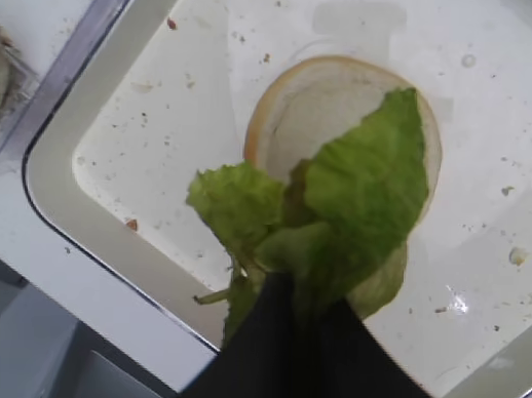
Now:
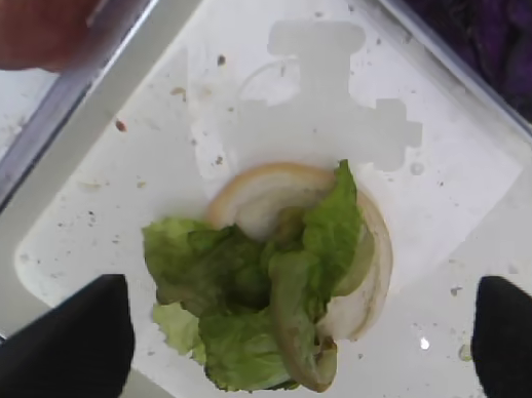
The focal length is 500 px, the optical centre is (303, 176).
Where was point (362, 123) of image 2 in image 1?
[411, 14]
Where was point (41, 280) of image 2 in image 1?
[97, 183]
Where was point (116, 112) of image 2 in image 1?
[168, 11]
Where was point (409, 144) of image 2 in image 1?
[460, 34]
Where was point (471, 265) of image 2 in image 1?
[523, 164]
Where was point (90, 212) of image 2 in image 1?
[143, 113]
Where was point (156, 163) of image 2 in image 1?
[206, 62]
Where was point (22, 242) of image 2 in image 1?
[79, 145]
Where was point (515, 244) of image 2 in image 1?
out of view
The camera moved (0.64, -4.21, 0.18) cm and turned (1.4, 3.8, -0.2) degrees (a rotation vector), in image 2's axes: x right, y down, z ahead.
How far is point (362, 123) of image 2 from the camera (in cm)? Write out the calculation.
Same point in image 1: (411, 14)
Lens distortion: small
Without the rotation = (411, 14) rotated by (-1.4, -3.8, 0.2) degrees = (377, 30)
Disparity in y = 30 - 123 = -93 px
Pixels from centre = 30 - 176 = -146 px
Depth = (focal length * move down - pixels from centre * move ahead) / disparity = (500 * (-4.21) - (-146) * 0.18) / (-93) = (-2105 - (-26.28)) / (-93) = -2078.72 / (-93) = 22.4 cm
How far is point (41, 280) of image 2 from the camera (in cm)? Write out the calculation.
Same point in image 1: (97, 183)
Lens distortion: small
Without the rotation = (97, 183) rotated by (-1.4, -3.8, 0.2) degrees = (57, 195)
Disparity in y = 195 - 280 = -85 px
Pixels from centre = 195 - 176 = 19 px
Depth = (focal length * move down - pixels from centre * move ahead) / disparity = (500 * (-4.21) - 19 * 0.18) / (-85) = (-2105 - 3.42) / (-85) = -2108.42 / (-85) = 24.8 cm
